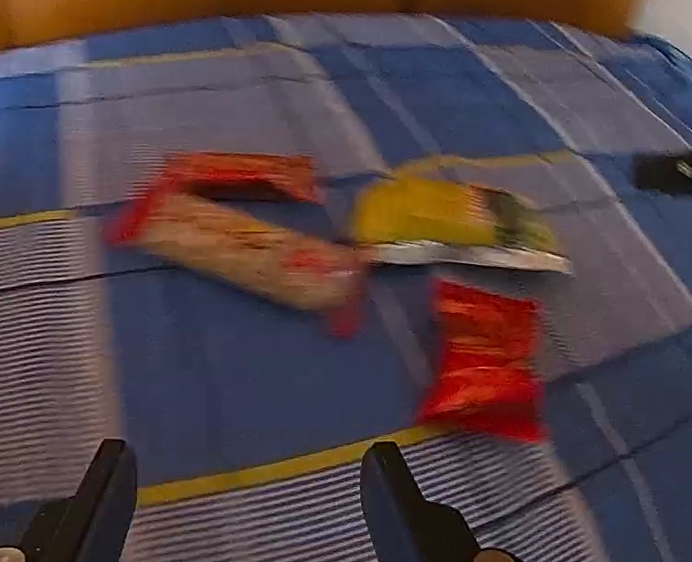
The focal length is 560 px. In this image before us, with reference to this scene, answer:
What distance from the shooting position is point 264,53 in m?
0.41

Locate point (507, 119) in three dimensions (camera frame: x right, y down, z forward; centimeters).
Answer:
(12.8, -12.4, 41.2)

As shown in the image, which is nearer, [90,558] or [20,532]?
[90,558]

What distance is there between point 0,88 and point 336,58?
25.6cm

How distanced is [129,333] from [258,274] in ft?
0.20

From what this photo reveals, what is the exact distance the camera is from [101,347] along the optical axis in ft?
0.72

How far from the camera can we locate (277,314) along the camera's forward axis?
25.2cm

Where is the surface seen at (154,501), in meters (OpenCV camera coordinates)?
(-0.067, 0.080, 0.183)

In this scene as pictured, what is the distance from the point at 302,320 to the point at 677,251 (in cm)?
28.2

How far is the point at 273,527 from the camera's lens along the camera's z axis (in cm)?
18.7

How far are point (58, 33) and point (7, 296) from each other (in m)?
0.31

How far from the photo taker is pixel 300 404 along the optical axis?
224mm

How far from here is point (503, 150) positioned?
0.38 m

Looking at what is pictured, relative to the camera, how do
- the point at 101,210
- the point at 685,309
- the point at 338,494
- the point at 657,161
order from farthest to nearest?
1. the point at 685,309
2. the point at 101,210
3. the point at 657,161
4. the point at 338,494

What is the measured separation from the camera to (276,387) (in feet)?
0.74

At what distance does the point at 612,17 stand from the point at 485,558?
0.79 metres

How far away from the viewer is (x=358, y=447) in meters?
0.22

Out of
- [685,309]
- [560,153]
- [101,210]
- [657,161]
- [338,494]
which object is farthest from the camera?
[560,153]

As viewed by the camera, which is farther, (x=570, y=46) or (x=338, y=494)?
(x=570, y=46)

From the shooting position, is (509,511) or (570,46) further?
(570,46)

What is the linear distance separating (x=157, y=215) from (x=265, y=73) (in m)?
0.19

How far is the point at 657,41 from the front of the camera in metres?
0.63

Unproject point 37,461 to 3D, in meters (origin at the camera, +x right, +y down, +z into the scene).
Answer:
(-0.114, 0.069, 0.180)
